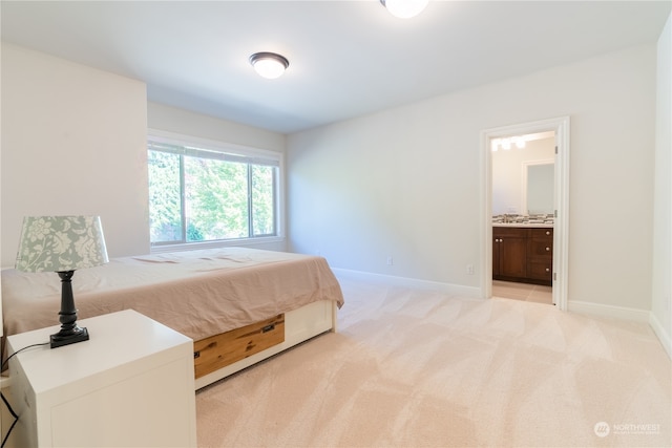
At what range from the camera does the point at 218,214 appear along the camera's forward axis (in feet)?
15.6

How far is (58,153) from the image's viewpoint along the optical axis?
2.84m

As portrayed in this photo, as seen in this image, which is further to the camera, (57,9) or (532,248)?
(532,248)

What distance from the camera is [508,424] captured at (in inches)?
60.1

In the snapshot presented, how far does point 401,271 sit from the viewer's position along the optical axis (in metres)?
4.29

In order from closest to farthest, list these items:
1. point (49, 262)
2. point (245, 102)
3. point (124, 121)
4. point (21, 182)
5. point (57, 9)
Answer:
point (49, 262) → point (57, 9) → point (21, 182) → point (124, 121) → point (245, 102)

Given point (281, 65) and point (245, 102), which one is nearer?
point (281, 65)

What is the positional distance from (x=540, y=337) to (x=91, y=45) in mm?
4488

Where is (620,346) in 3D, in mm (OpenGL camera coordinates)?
(2145, -928, -2307)

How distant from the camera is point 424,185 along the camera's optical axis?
404 centimetres

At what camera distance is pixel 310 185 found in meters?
5.35

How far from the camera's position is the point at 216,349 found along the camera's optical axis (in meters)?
1.91

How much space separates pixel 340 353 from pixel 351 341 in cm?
22

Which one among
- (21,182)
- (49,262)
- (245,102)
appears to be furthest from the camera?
(245,102)

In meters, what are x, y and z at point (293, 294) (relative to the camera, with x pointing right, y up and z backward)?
(-0.33, -0.54, -2.36)

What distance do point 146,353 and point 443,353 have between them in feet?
6.48

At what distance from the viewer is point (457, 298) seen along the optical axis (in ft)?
11.9

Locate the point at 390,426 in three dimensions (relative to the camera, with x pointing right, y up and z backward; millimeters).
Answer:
(270, -1011, -1523)

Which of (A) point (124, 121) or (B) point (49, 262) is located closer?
(B) point (49, 262)

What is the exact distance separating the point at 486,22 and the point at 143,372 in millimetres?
3012

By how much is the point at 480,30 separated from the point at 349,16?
3.52 feet

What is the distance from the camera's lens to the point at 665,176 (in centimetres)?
236

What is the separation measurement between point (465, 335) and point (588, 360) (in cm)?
80
